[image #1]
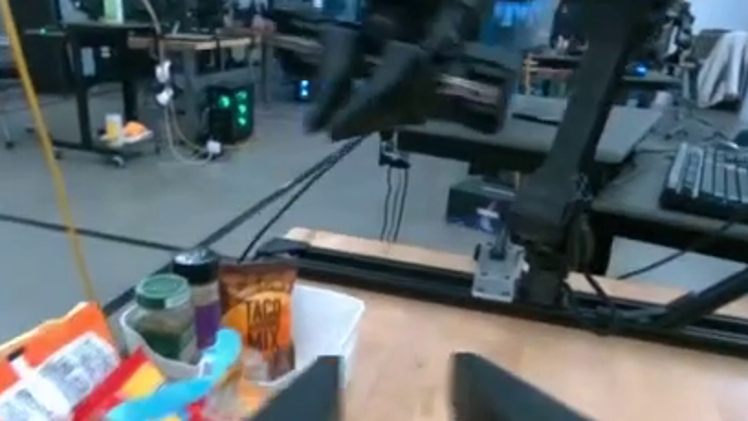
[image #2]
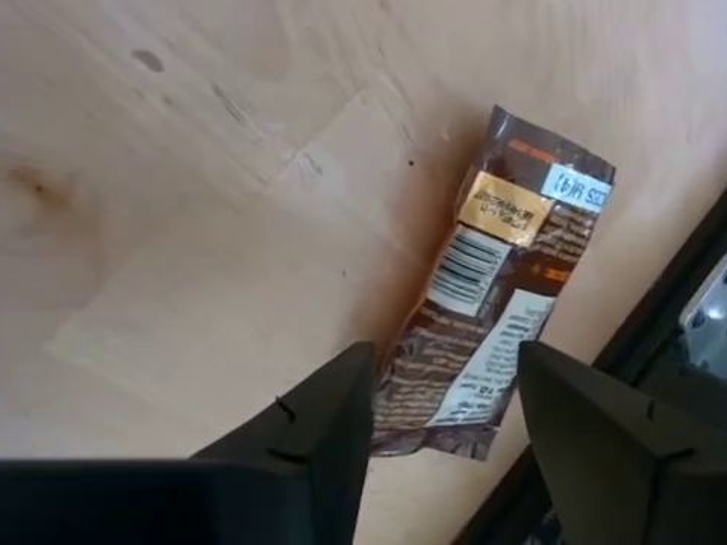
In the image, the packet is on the right.
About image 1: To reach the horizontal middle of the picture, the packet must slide right.
